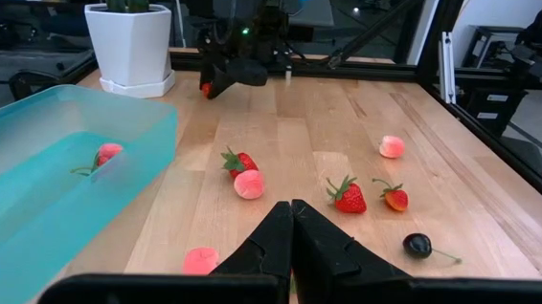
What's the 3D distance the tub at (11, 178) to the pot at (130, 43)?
25.7 cm
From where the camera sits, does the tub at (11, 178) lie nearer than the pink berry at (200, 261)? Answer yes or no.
no
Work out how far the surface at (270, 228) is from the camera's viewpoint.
7.9 cm
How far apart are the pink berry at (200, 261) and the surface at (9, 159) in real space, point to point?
29.0 cm
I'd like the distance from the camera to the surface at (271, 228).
7.9 cm
